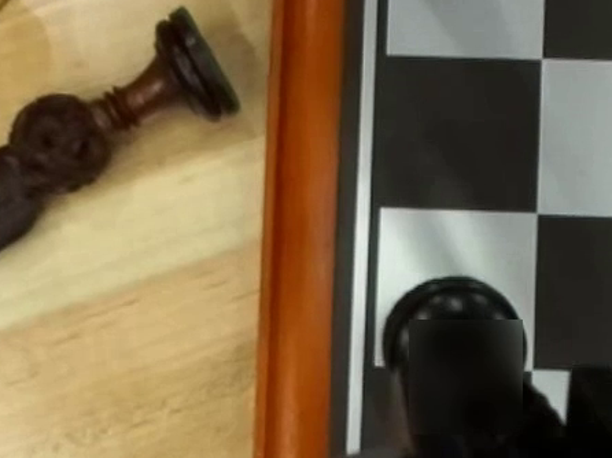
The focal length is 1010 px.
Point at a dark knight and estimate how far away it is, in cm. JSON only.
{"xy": [55, 143], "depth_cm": 25.6}
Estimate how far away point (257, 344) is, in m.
0.264
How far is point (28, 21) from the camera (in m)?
0.279
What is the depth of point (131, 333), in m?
0.275
